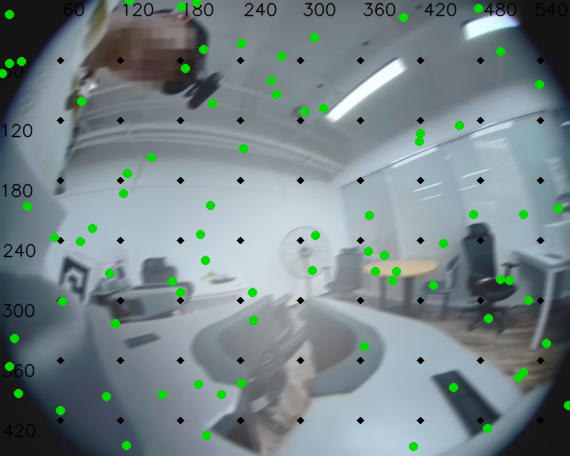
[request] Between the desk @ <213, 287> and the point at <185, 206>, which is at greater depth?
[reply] the point at <185, 206>
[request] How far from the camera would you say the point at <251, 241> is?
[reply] 239 cm
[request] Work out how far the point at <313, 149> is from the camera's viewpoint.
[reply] 338 cm
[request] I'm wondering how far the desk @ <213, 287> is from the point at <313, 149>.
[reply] 391 cm
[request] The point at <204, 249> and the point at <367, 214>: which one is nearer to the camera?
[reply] the point at <204, 249>
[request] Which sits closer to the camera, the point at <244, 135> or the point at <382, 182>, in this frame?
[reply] the point at <244, 135>
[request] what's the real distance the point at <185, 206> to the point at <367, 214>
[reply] 365 cm
